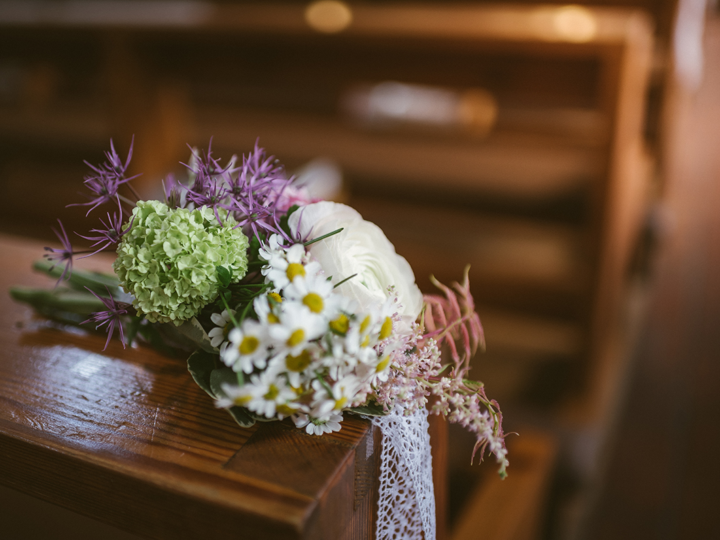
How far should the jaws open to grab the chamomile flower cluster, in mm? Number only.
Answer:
90
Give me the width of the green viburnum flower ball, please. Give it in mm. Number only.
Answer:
66
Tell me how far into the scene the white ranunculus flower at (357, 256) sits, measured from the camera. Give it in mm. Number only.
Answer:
410
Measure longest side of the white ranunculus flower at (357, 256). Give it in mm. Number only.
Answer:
83
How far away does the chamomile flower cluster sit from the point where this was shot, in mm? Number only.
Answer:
369
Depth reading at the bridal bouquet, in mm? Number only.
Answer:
386
